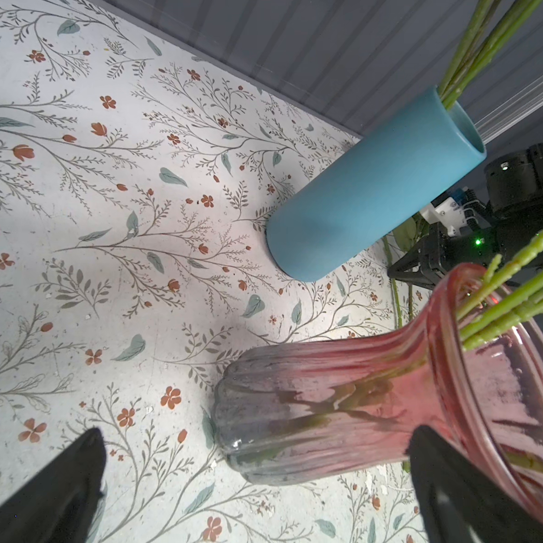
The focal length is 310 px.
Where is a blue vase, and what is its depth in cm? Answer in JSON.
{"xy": [420, 153], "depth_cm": 24.3}
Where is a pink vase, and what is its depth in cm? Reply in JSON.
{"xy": [322, 407], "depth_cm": 18.4}
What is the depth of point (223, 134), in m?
0.417
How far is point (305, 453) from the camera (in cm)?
19.5
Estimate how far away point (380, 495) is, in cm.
33.4
